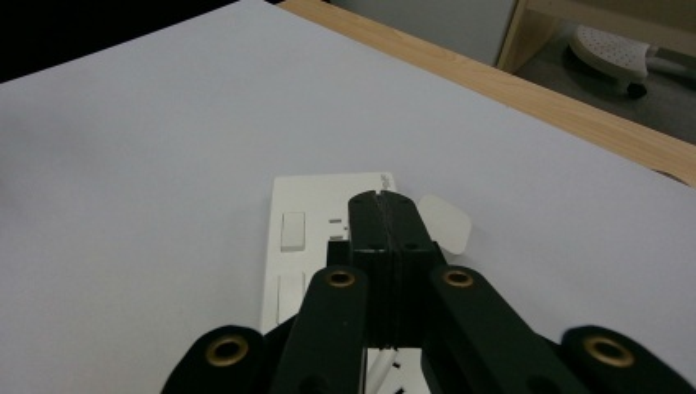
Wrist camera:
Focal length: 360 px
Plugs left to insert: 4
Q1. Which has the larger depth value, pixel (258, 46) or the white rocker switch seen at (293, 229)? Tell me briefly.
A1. Pixel (258, 46), it's more distant.

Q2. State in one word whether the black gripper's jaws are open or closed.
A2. Closed

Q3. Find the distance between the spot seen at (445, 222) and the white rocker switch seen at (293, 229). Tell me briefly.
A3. 9.3 cm

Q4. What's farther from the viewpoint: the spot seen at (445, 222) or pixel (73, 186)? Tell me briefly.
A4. Pixel (73, 186) is farther.

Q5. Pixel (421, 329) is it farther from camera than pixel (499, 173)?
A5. No.

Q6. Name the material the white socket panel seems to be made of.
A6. White plastic

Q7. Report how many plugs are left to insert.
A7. There are 4 plugs left to insert.

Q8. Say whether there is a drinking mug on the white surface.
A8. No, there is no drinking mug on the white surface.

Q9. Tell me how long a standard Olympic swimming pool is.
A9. 50 metres

